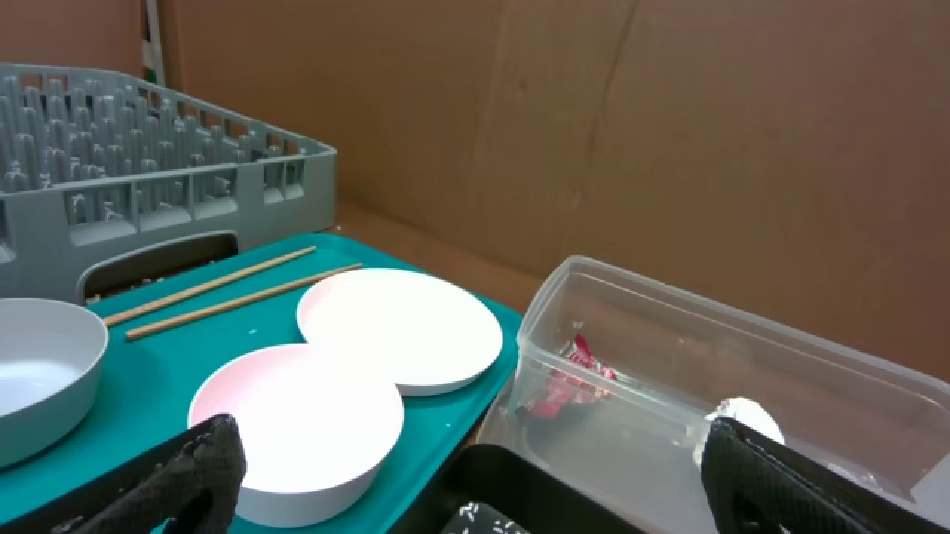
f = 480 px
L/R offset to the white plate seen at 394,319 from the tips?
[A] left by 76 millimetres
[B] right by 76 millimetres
A

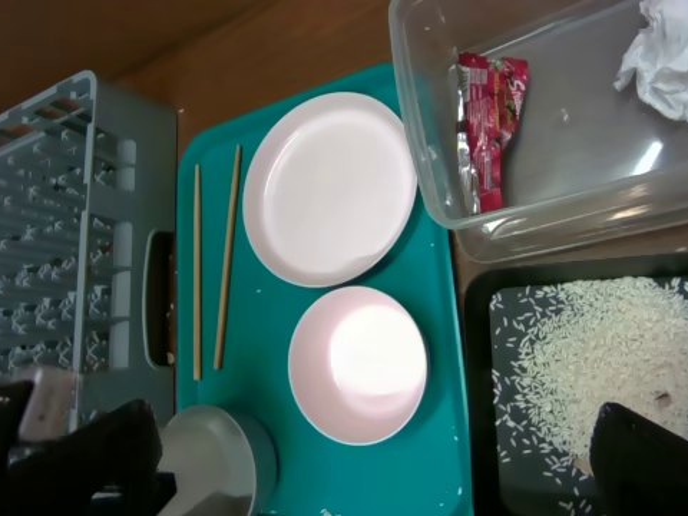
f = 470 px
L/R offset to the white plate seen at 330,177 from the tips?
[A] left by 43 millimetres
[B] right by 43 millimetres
A

